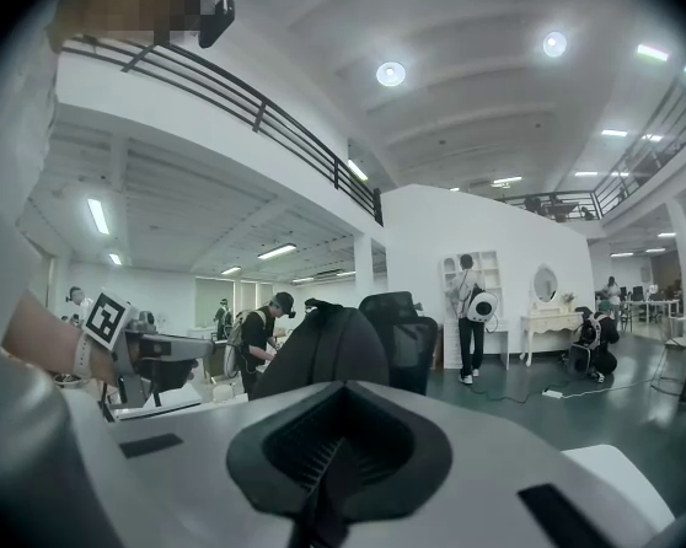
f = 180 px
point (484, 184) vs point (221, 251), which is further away point (484, 184)
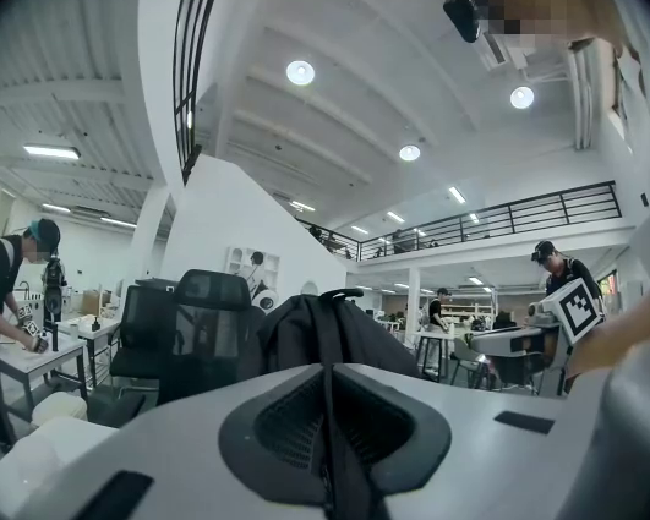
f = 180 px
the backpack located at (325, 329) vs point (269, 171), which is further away point (269, 171)
